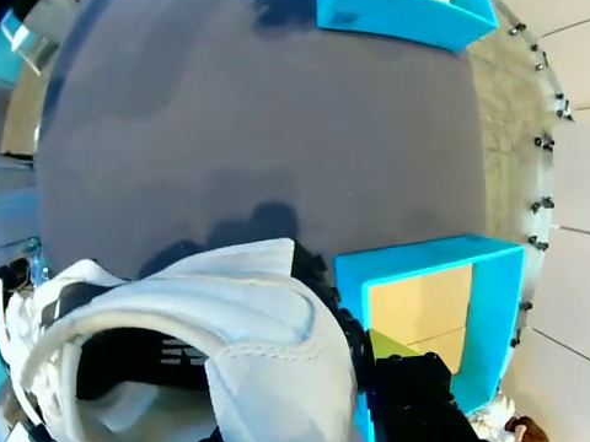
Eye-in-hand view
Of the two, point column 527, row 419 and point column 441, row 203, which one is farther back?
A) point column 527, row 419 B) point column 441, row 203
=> A) point column 527, row 419
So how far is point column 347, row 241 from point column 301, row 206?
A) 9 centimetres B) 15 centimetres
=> A) 9 centimetres
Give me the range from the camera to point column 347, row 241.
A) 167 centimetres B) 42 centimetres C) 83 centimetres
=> B) 42 centimetres
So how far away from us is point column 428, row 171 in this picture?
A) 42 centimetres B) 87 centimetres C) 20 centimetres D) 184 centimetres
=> A) 42 centimetres
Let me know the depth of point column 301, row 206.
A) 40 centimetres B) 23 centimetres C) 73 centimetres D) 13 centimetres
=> A) 40 centimetres
